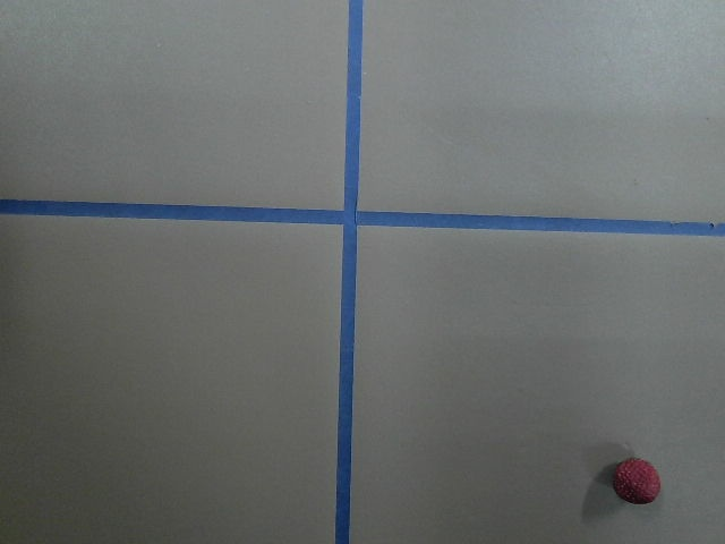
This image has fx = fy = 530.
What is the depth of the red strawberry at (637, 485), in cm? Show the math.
Actual size ≈ 2.9 cm
Edges: (637, 459), (637, 503)
Size in the image = 503 - 459 = 44 px
Depth = focal length * actual size / size in the image = 530 * 2.9 / 44 = 34.9 cm
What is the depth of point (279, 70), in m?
0.364
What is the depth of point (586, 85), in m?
0.377
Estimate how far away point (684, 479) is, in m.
0.385
